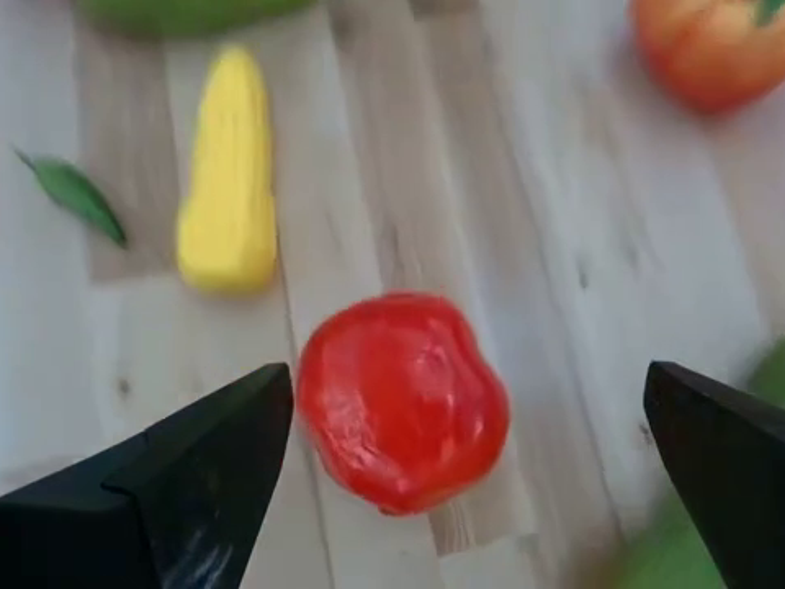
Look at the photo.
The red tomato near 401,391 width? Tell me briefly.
About 0.065m.
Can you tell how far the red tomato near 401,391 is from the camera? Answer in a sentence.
The red tomato near 401,391 sits about 0.179m away.
